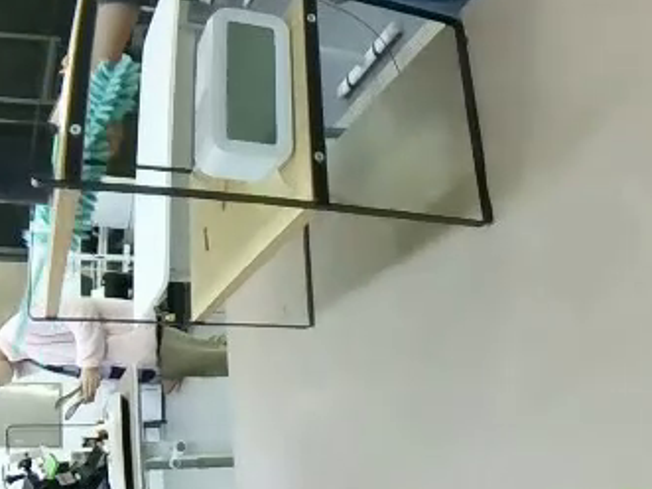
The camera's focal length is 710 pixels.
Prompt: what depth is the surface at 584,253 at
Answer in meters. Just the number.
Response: 0.476

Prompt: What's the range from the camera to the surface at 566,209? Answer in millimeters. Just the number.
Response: 496

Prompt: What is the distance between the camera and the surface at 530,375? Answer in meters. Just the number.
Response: 0.517

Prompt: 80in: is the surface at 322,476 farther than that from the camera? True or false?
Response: False

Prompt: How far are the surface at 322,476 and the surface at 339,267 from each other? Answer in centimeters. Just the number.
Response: 26.9

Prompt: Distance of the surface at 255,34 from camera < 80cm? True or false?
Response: True

